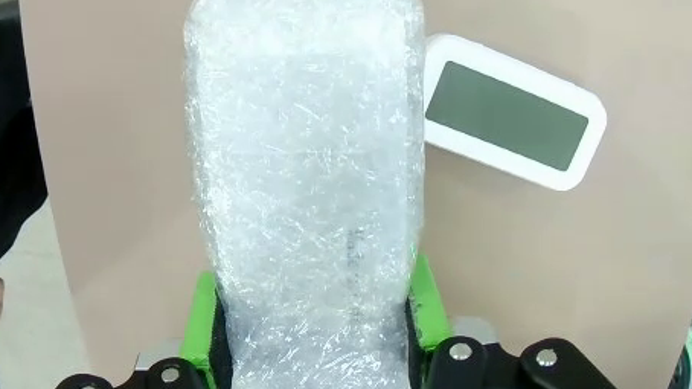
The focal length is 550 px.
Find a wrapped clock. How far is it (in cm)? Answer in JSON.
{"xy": [310, 223], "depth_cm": 12.5}
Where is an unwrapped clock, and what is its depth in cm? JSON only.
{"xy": [509, 110], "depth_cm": 33.9}
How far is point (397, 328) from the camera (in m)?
0.14
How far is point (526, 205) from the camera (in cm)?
36.2
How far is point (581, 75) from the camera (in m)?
0.33
